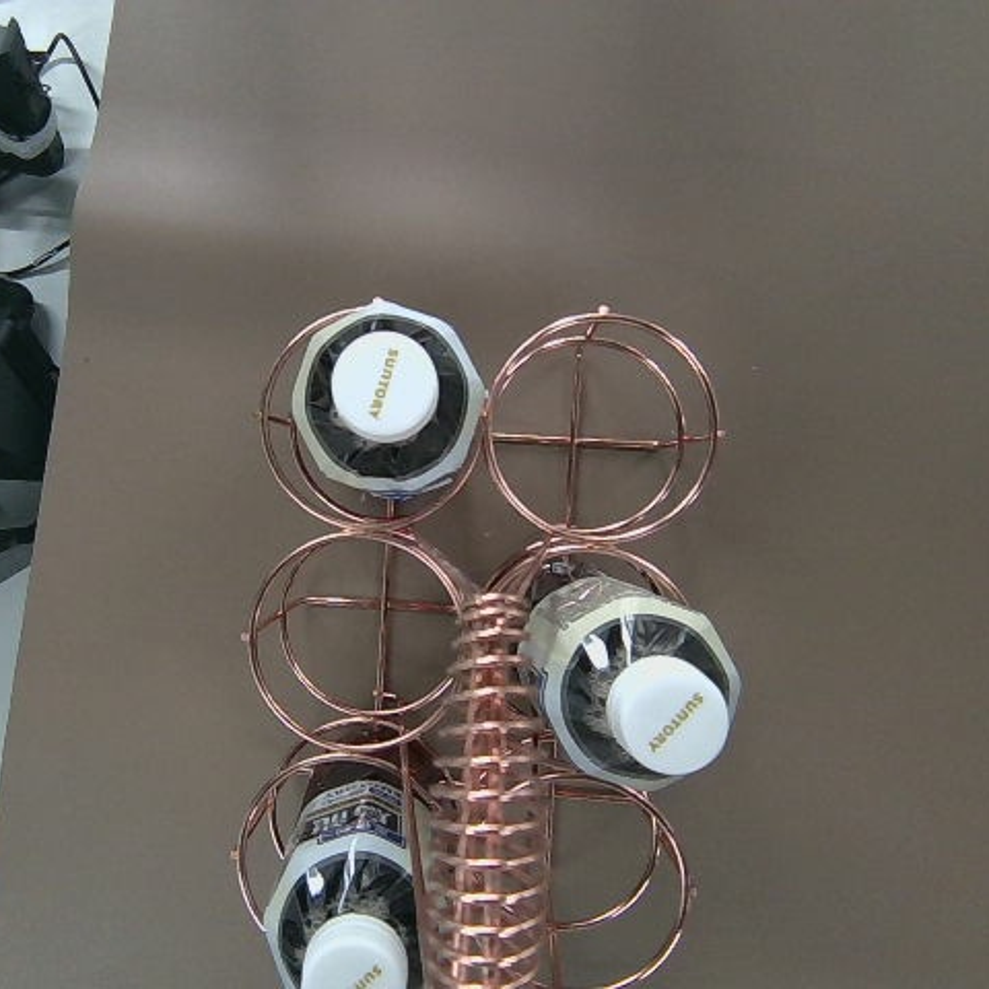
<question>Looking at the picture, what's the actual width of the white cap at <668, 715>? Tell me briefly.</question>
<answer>Maybe 3.5 cm.</answer>
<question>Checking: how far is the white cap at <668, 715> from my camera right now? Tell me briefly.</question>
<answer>27.7 cm.</answer>
